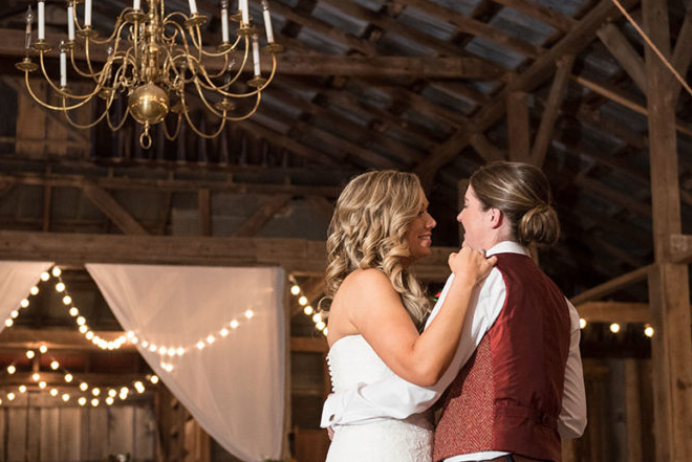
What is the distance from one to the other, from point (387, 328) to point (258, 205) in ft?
32.8

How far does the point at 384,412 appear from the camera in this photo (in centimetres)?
237

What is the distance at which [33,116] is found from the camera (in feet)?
38.4

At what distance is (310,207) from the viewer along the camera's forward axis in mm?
12433

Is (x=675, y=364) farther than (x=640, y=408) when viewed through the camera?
No

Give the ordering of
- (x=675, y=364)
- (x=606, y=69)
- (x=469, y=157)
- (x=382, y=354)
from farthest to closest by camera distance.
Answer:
(x=469, y=157) > (x=606, y=69) > (x=675, y=364) > (x=382, y=354)

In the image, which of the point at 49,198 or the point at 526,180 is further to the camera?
the point at 49,198

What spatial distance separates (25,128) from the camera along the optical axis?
11.7 m

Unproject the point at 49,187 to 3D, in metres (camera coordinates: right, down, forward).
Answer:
(-3.10, -0.46, 11.66)

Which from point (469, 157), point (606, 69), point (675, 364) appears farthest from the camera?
point (469, 157)

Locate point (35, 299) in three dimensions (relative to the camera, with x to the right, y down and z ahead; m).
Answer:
(-3.41, 0.75, 12.20)

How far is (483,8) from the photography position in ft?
28.4

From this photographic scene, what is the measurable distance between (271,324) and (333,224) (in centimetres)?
677

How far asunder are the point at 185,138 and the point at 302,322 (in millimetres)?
2479

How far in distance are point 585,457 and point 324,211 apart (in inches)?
160

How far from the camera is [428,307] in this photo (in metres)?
2.51

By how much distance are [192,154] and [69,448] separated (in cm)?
408

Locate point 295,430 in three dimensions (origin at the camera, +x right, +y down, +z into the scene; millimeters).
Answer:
(-549, 2149, 12086)

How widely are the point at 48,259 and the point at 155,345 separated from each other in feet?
3.83

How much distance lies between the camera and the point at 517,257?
236 cm

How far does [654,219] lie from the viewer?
7229 millimetres

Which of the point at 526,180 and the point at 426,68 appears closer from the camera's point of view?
the point at 526,180

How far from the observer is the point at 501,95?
9727 millimetres
